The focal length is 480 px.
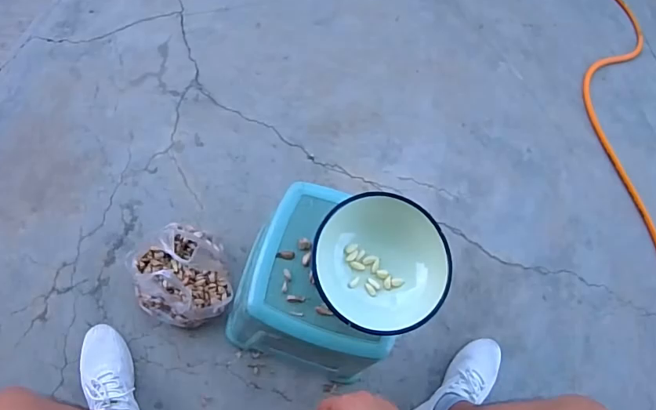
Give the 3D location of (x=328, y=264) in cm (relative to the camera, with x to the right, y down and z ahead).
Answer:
(0.1, 7.9, 63.8)

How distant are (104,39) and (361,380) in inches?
40.68

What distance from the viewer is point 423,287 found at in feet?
2.136

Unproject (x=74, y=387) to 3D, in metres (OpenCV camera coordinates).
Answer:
(-0.490, 0.353, 0.799)

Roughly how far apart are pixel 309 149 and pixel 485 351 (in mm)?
583

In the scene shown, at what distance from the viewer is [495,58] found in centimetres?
131.2

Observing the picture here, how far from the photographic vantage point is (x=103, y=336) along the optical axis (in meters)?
0.818

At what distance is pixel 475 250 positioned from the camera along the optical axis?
1.061m

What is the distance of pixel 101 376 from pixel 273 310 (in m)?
0.385

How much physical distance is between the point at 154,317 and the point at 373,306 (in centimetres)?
47.6

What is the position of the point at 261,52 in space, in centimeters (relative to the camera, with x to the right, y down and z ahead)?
(-15.9, -38.3, 116.3)

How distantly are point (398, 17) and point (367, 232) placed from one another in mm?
837

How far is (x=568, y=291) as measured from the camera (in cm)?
108.4

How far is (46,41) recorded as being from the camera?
108.3 cm

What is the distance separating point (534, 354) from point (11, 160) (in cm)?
131.0

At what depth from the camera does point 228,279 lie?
916mm

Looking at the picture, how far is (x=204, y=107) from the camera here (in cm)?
107.2

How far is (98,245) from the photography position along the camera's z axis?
2.990ft
